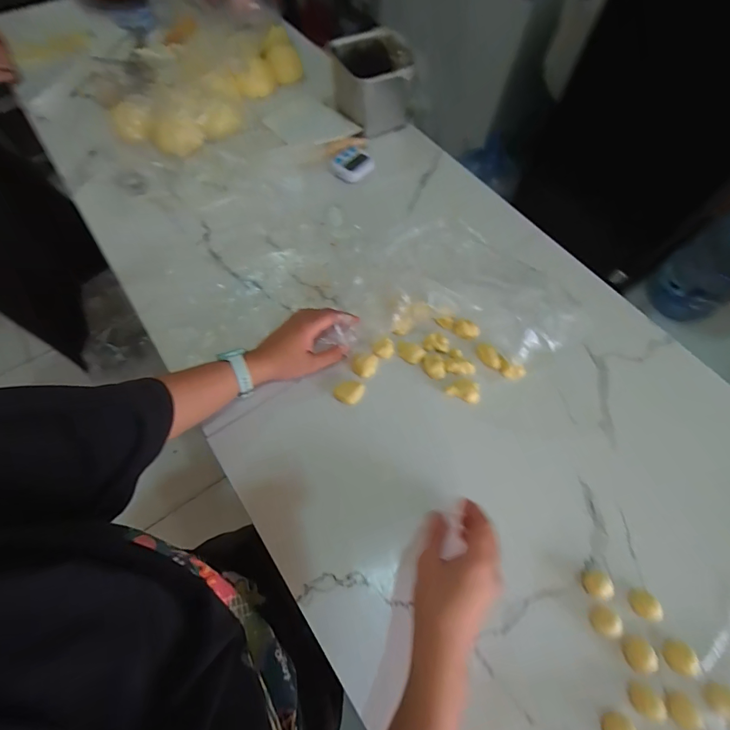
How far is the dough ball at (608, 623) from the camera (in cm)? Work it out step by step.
Edges: (590, 621), (622, 621)
Physical size ~ 3.2 cm
Apparent size = 622 - 590 = 32 px
Focal length ~ 370 px
Depth = focal length * physical size / apparent size = 370 * 3.2 / 32 = 37.0 cm
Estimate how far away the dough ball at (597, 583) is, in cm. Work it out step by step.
Edges: (582, 585), (614, 585)
Physical size ~ 3.4 cm
Apparent size = 614 - 582 = 32 px
Depth = focal length * physical size / apparent size = 370 * 3.4 / 32 = 39.3 cm
